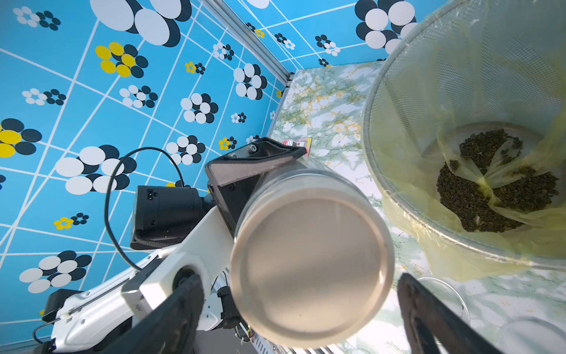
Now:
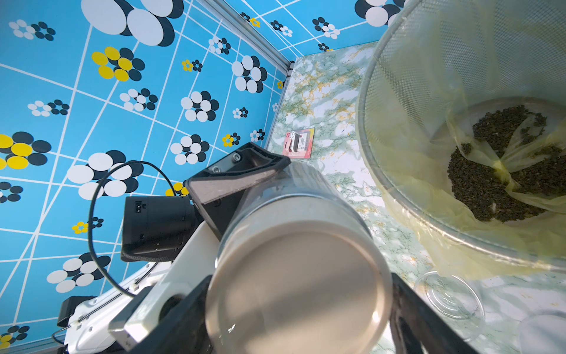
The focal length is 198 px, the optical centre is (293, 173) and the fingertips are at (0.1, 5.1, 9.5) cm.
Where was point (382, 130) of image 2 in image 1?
[383, 141]
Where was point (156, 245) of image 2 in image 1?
[166, 232]
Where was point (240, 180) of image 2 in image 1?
[259, 164]
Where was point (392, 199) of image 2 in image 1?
[394, 203]
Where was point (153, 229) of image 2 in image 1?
[164, 217]
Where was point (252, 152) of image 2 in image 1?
[268, 145]
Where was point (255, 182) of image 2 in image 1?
[273, 167]
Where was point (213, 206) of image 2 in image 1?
[228, 190]
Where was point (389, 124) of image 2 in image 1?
[389, 136]
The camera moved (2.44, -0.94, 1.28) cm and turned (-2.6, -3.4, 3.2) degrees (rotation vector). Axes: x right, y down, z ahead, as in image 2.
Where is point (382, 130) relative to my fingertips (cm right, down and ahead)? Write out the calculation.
Same point in image 1: (383, 141)
Lens distortion: small
With the camera's turn undone = (383, 141) rotated by (2.6, 3.4, -3.2) degrees = (396, 125)
Shift in x = 396 - 382 = 14 px
Pixels from centre = 396 - 293 = 103 px
Depth = (focal length * move right - pixels from centre * move ahead) / shift = (198 * 2.44 - 103 * 1.28) / 14 = (483.12 - 131.84) / 14 = 351.28 / 14 = 25.1 cm
Right of the camera ≈ 11.2 cm
Down from the camera ≈ -5.1 cm
Offset = (right, down, depth) - fingertips = (11.2, -5.1, 25.1) - (0.1, 5.1, 9.5) = (11.1, -10.2, 15.6) cm
Would closing now pinch that exact spot? no
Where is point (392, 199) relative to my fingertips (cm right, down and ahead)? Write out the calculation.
Same point in image 1: (394, 203)
Lens distortion: small
With the camera's turn undone = (394, 203) rotated by (2.6, 3.4, -3.2) degrees = (410, 189)
Shift in x = 410 - 392 = 18 px
Pixels from centre = 410 - 293 = 117 px
Depth = (focal length * move right - pixels from centre * move ahead) / shift = (198 * 2.44 - 117 * 1.28) / 18 = (483.12 - 149.76) / 18 = 333.36 / 18 = 18.5 cm
Right of the camera = (x - centre x) * depth / focal length = (392 - 293) * 18.5 / 198 = 9.2 cm
Down from the camera = (y - centre y) * depth / focal length = (199 - 173) * 18.5 / 198 = 2.4 cm
Offset = (right, down, depth) - fingertips = (9.2, 2.4, 18.5) - (0.1, 5.1, 9.5) = (9.1, -2.7, 9.0) cm
Would closing now pinch that exact spot? no
